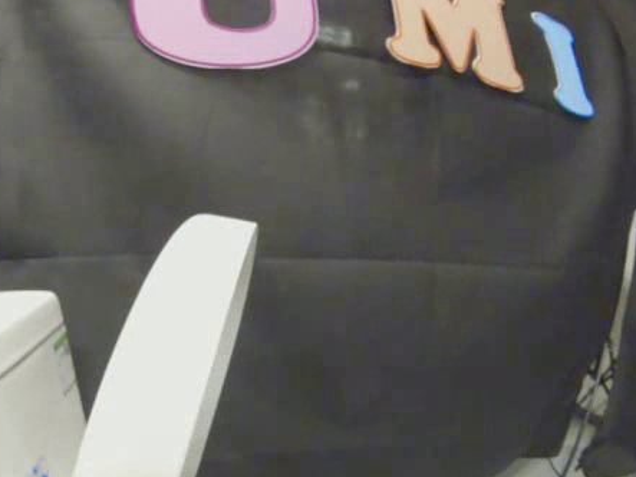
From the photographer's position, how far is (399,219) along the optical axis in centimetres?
75.3

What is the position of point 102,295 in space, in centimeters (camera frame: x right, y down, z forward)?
(-30.0, 8.5, 60.6)

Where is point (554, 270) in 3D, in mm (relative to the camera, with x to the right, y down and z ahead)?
(494, 39, 887)

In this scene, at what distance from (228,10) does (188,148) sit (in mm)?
270

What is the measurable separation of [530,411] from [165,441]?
3.464 ft

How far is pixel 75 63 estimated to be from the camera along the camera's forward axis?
1.891 feet

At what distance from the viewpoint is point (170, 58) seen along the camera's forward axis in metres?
0.622

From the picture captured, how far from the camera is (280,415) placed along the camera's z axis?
711 mm

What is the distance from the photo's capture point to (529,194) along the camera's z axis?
0.845 metres

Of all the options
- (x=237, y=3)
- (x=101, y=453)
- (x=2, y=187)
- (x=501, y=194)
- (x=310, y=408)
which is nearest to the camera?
(x=101, y=453)

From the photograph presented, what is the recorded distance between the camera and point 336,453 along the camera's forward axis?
75.6cm

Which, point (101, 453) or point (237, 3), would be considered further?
point (237, 3)

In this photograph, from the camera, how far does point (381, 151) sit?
2.403 feet

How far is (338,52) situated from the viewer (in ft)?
2.274

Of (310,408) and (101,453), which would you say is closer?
(101,453)

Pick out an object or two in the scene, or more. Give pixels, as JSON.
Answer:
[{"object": "toilet lid", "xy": [171, 374]}]

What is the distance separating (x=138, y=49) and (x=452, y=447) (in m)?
0.984

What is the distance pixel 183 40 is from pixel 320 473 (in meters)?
0.850
